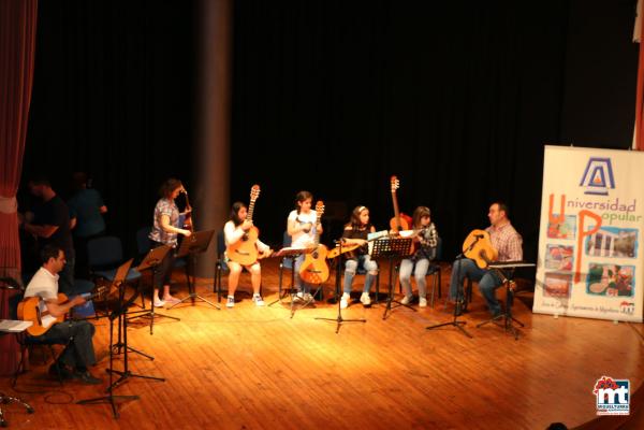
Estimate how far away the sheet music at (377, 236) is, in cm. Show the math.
Opposite edges: (389, 232), (368, 254)
Real span ≈ 31.7 cm
Span in pixels = √((389 - 368)² + (254 - 232)²) = 30 px
Focal length ≈ 810 px
Depth = focal length × real span / span in pixels = 810 × 31.7 / 30 = 855.9 cm
